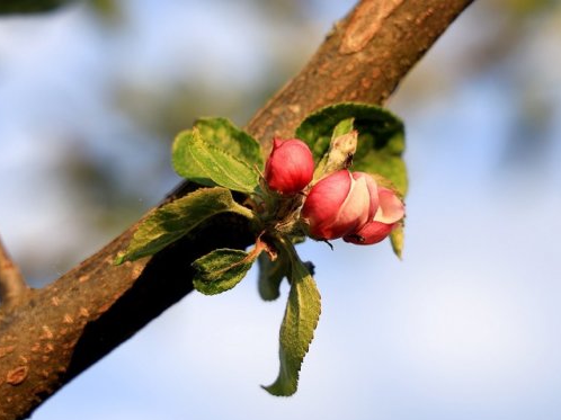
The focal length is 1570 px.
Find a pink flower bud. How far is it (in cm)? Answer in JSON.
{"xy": [340, 204], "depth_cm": 29.7}
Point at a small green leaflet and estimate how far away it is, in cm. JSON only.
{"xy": [296, 325], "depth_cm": 31.1}
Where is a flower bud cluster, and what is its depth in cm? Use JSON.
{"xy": [334, 197], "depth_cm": 29.7}
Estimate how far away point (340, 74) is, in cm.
34.6
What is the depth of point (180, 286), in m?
0.33
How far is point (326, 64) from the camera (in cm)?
34.8
